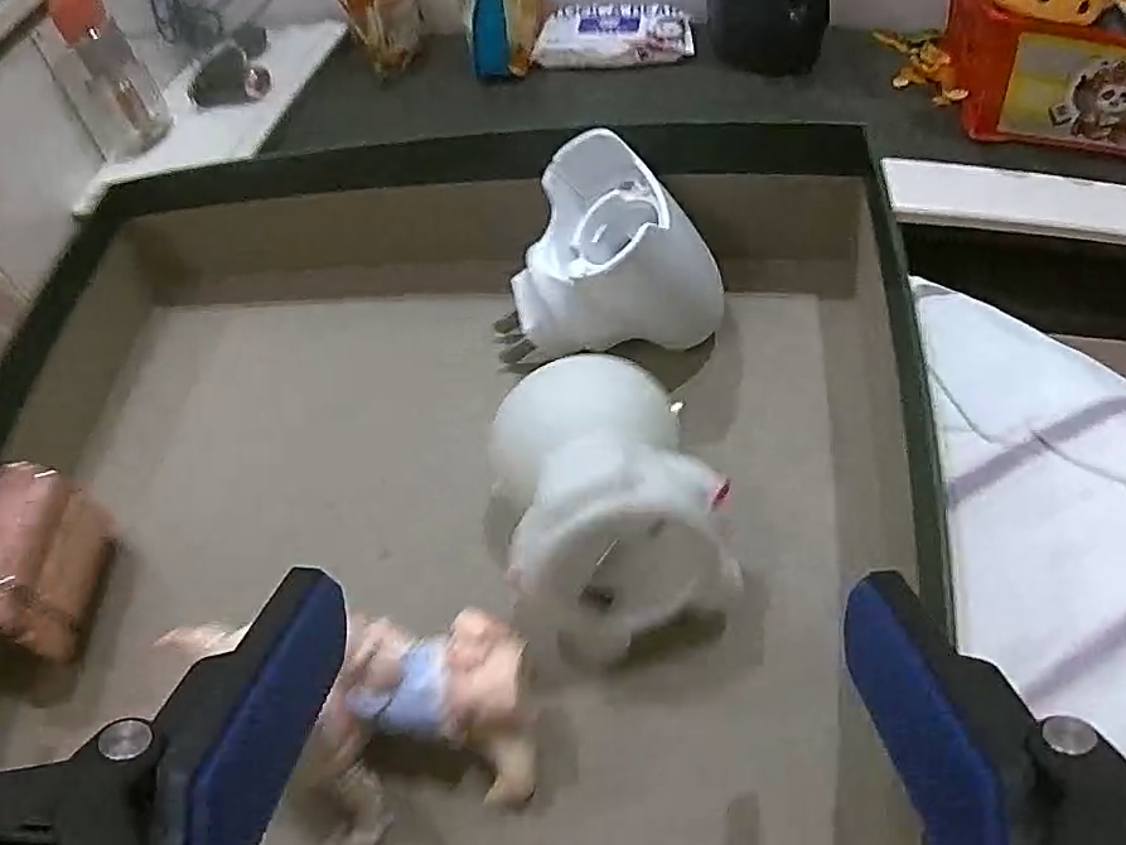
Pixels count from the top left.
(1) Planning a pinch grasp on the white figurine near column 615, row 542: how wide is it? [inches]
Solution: 1.7 inches
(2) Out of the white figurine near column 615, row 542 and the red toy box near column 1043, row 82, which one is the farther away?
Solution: The red toy box
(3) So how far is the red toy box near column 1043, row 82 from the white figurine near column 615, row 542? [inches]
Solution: 30.6 inches
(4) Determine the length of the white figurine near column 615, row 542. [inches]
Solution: 2.7 inches
